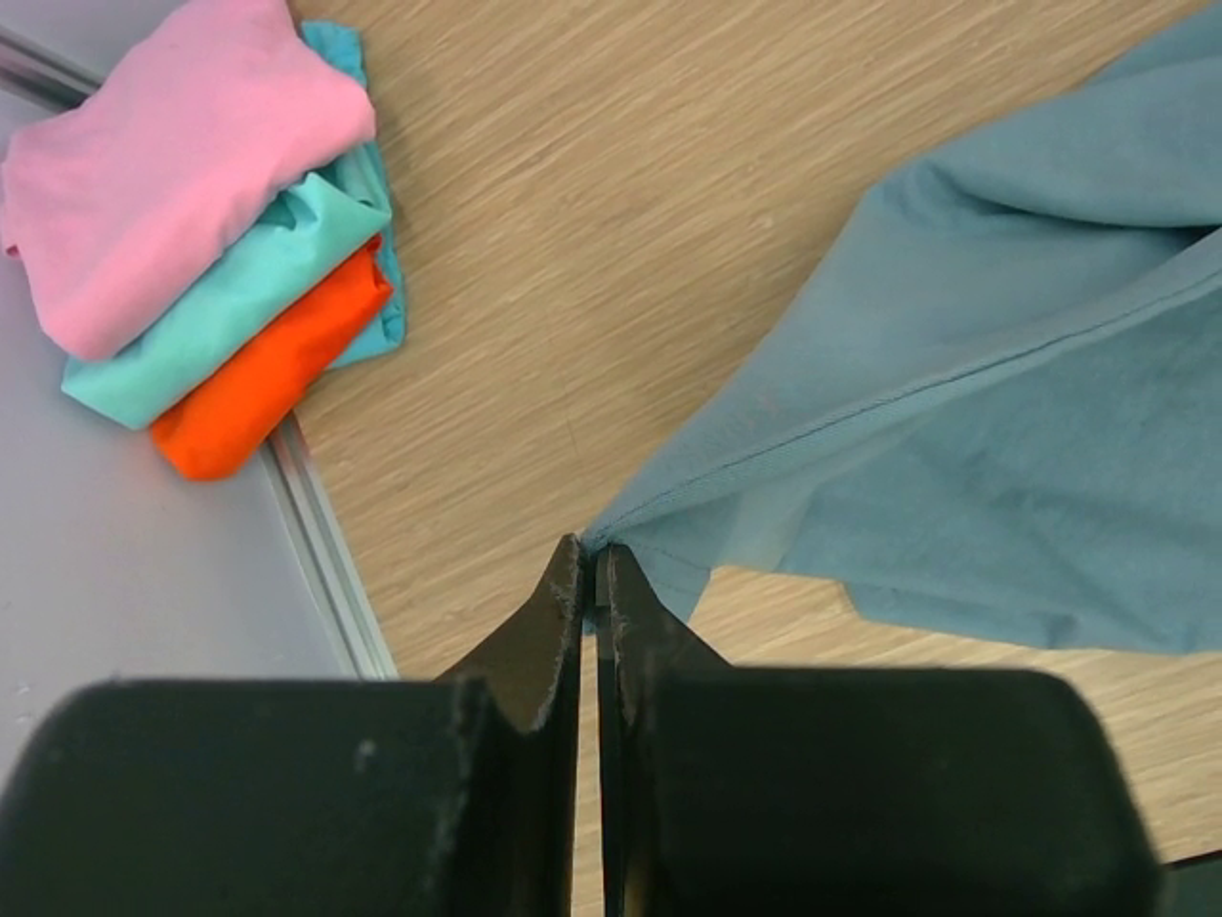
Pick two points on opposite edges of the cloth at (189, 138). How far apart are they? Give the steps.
Actual size ≈ 20.2 cm
Edge pixels: (29, 274), (302, 43)
Apparent size = sqrt((302 - 29)^2 + (274 - 43)^2) = 358 px
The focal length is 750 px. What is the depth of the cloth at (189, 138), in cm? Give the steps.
Depth = focal length * actual size / apparent size = 750 * 20.2 / 358 = 42.3 cm
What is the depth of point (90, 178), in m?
0.437
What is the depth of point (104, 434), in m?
0.467
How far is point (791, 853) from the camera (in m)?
0.030
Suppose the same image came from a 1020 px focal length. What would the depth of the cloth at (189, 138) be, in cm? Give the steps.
Depth = focal length * actual size / apparent size = 1020 * 20.2 / 358 = 57.6 cm
